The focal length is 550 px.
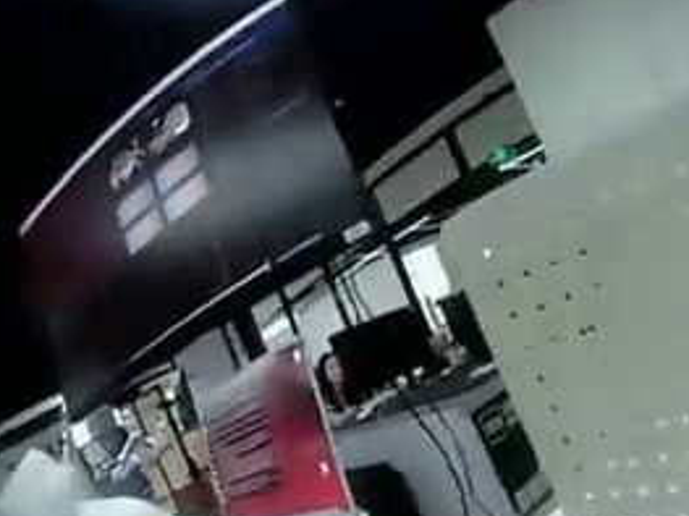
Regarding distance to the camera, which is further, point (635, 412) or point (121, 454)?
point (121, 454)

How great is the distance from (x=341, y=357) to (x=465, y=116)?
6.850 feet

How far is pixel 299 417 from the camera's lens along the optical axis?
705mm

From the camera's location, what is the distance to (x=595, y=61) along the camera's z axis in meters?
2.612

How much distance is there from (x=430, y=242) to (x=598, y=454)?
14.340ft

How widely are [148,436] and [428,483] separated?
294.5 cm

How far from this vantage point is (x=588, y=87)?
8.740 feet

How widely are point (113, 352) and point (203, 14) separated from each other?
2.165 m

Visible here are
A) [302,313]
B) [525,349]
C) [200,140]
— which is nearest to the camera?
[525,349]

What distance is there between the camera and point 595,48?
2599 millimetres

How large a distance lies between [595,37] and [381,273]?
3.085 m

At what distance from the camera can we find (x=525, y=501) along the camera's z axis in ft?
7.371

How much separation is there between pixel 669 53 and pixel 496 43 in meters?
1.027

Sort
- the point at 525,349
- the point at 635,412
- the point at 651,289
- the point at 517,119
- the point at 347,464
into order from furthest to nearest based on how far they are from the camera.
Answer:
the point at 517,119 → the point at 347,464 → the point at 525,349 → the point at 635,412 → the point at 651,289

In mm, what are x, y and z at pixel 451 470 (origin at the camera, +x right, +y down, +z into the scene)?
(460, 941, 2300)

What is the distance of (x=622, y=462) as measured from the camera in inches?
13.33

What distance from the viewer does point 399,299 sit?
16.621 feet

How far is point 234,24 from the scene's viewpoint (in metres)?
0.704

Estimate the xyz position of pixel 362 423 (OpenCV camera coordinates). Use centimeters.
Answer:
(7.9, 81.8, 270.1)

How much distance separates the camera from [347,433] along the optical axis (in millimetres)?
2757

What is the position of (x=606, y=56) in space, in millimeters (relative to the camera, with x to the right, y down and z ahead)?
(1248, -1132, 2562)

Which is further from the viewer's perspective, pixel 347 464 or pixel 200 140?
pixel 347 464

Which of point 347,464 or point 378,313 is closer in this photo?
point 347,464
